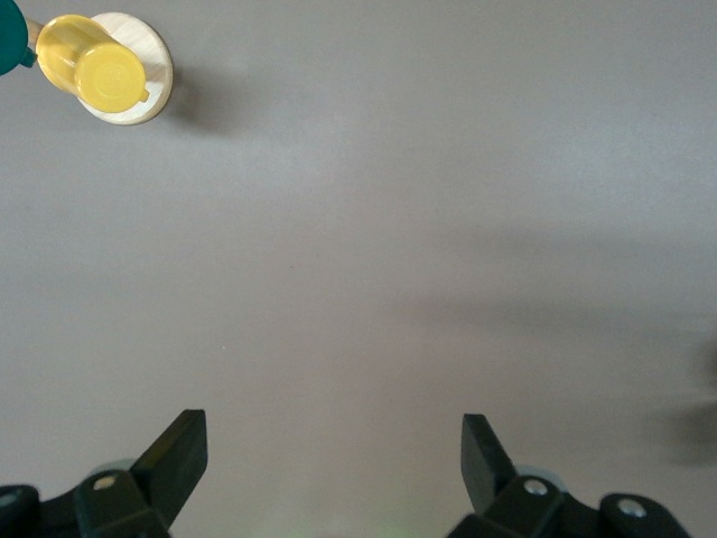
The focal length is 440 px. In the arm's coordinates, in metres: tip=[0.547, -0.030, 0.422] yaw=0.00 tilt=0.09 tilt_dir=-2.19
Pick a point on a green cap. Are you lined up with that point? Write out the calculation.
Green cap: at (18, 45)
Spot straight below the gripper: (371, 267)
Offset right in the image ≈ -0.244 m
Offset up in the image ≈ 0.207 m
Image right, in the arm's axes = (cos(yaw), sin(yaw)) = (cos(0.00), sin(0.00)) = (1.000, 0.000)
Image up, in the arm's axes = (-sin(yaw), cos(yaw)) = (0.000, 1.000)
Move = offset right × image right + offset up × image up = -0.244 × (1.000, 0.000) + 0.207 × (0.000, 1.000) = (-0.244, 0.207) m
Target = tip + move = (0.547, -0.030) + (-0.244, 0.207) = (0.303, 0.177) m
Length of the move = √((-0.244)² + 0.207²) = 0.320 m
Lined up (within 0.02 m)? 0.320 ≥ 0.02, so no
